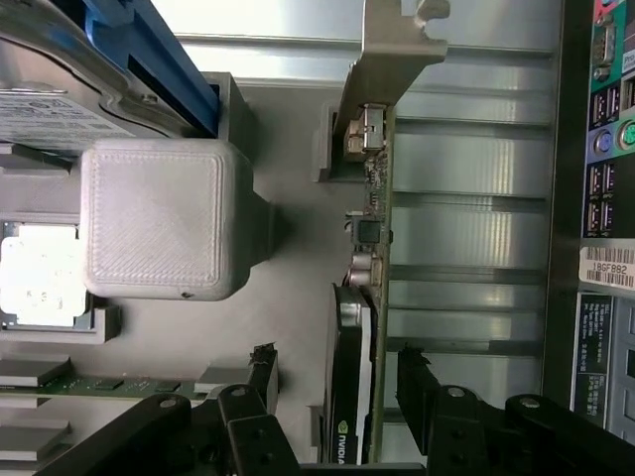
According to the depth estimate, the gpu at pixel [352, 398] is 13.3cm from the camera.
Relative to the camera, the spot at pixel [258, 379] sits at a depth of 12.0cm.
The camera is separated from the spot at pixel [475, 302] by 21.3cm.
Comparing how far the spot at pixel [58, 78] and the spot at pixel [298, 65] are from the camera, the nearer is the spot at pixel [58, 78].
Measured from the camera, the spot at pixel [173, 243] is 6.7cm away.
